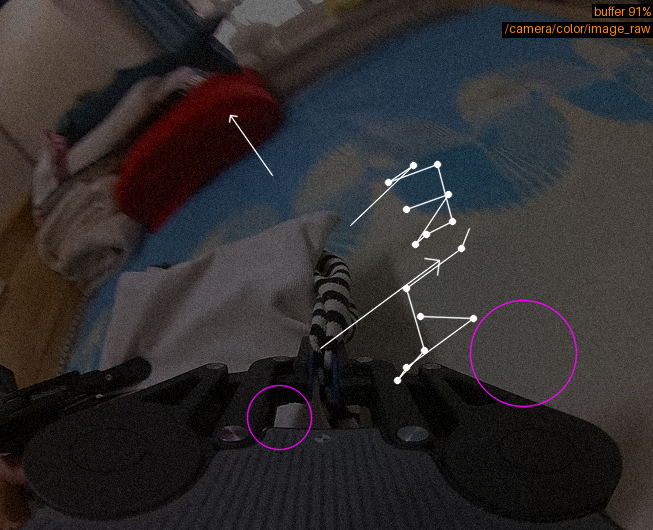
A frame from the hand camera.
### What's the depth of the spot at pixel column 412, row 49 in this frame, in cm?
62.3

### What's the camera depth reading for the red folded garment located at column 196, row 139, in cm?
70.4

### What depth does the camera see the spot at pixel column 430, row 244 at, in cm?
27.9

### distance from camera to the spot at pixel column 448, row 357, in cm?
20.8

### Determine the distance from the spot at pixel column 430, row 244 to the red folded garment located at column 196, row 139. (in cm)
69.4

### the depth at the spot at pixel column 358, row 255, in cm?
32.7

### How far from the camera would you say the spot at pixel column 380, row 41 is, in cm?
82.5

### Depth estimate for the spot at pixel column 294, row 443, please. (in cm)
5.5

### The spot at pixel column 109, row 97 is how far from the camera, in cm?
73.3

